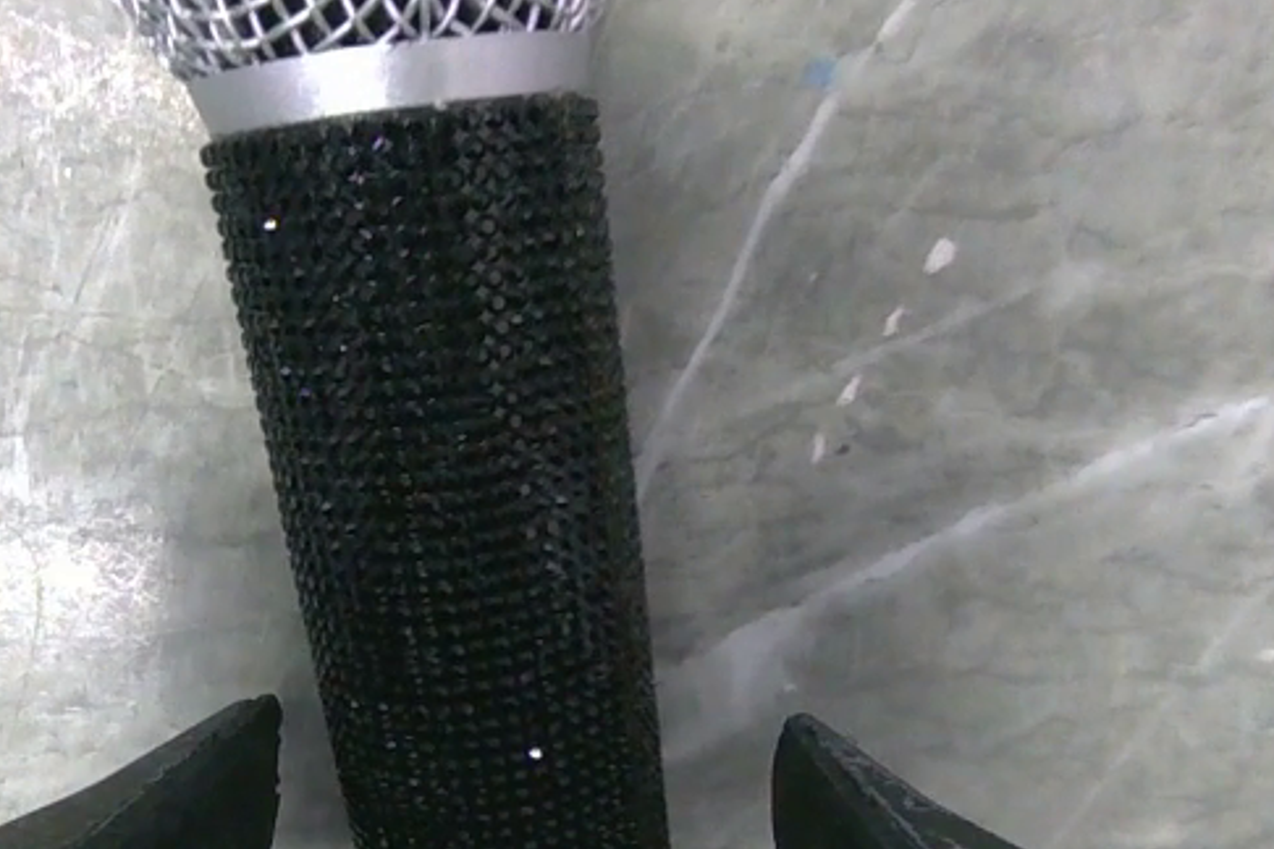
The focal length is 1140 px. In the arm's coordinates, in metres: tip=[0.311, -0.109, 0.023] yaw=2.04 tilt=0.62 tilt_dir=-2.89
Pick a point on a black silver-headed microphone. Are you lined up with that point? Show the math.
Black silver-headed microphone: pixel (384, 74)
Going straight down, the gripper lands at: (525, 726)
Error right in the picture ~ -0.015 m
Error up in the picture ~ 0.074 m
Picture right, in the arm's axes = (cos(yaw), sin(yaw)) = (cos(2.04), sin(2.04)) = (-0.452, 0.892)
Picture up, in the arm's axes = (-sin(yaw), cos(yaw)) = (-0.892, -0.452)
Move = error right * picture right + error up * picture up = -0.015 * (-0.452, 0.892) + 0.074 * (-0.892, -0.452) = (-0.059, -0.047) m
Target = tip + move = (0.311, -0.109) + (-0.059, -0.047) = (0.252, -0.156) m
Distance to move = sqrt((-0.059)**2 + (-0.047)**2) = 0.075 m
Lined up (within 0.02 m)? 0.075 >= 0.02, so no
